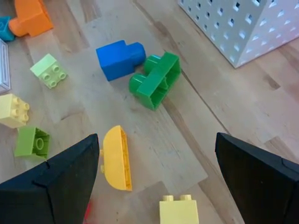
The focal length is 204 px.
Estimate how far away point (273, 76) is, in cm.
24.5
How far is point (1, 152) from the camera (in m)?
0.25
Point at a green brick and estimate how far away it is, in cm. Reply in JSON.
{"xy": [156, 80], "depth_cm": 22.7}
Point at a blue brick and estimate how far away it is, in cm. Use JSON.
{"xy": [119, 59], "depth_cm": 24.7}
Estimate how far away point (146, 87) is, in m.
0.23
